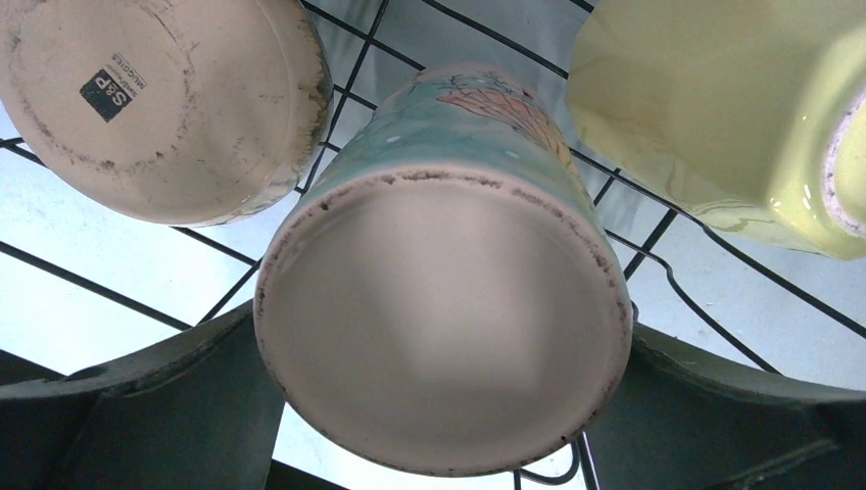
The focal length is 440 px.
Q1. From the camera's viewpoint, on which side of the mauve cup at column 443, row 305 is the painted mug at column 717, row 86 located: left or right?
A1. Right.

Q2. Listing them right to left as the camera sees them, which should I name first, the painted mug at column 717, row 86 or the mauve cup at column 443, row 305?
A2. The painted mug.

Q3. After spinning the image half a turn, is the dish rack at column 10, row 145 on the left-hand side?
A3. No.

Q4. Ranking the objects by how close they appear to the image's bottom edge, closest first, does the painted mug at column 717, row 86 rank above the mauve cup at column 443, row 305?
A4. No.

